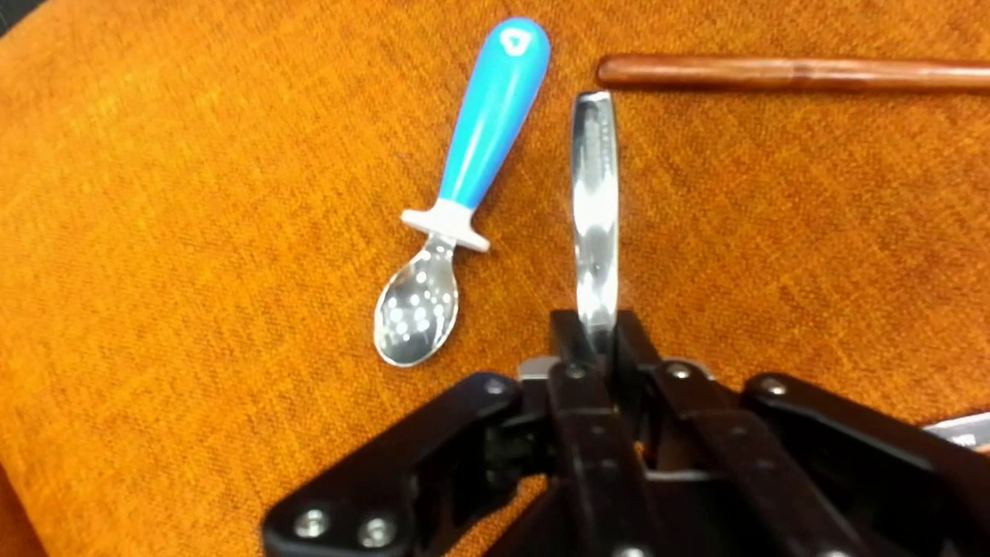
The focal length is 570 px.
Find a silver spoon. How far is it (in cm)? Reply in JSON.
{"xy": [595, 209], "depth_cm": 15.4}
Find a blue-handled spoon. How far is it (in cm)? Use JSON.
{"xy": [495, 116], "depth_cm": 19.1}
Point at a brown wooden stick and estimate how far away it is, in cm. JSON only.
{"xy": [797, 74], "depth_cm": 18.4}
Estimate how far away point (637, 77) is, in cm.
19.3
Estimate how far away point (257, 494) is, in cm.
20.4
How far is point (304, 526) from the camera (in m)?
0.08
